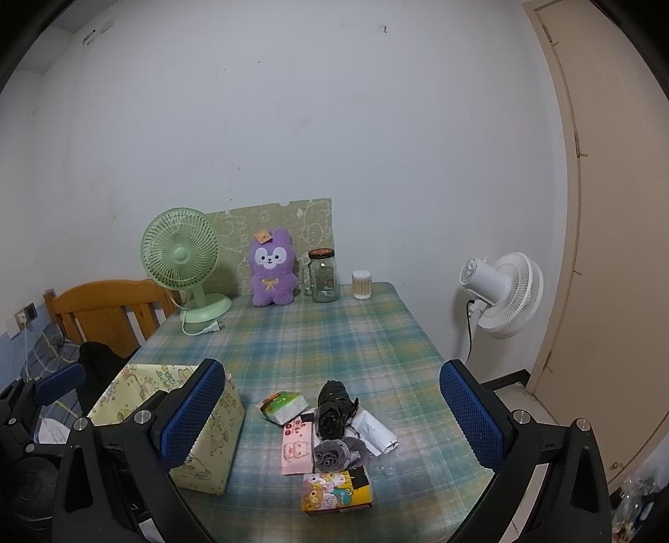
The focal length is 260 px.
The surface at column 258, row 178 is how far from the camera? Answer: Estimated at 70.3 centimetres.
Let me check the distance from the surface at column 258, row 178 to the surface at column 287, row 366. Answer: Looks like 54.8 centimetres.
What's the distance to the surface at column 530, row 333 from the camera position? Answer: Its depth is about 101.2 centimetres.
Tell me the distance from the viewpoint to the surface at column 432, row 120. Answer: The camera is 66.0 centimetres from the surface at column 432, row 120.
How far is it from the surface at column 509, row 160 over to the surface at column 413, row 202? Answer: Roughly 45.8 centimetres in a straight line.
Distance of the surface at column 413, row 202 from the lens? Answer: Approximately 76.2 centimetres.
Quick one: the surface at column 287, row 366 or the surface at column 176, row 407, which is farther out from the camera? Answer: I'd go with the surface at column 287, row 366.
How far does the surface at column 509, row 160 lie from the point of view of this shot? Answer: Estimated at 71.1 centimetres.
